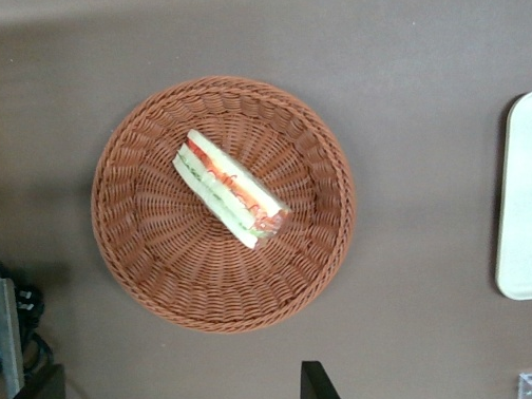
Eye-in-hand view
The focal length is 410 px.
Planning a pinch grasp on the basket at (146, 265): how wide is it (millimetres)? 291 millimetres
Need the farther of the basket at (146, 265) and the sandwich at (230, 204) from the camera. the basket
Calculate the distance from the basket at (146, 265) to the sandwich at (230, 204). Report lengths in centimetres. 16.5 centimetres
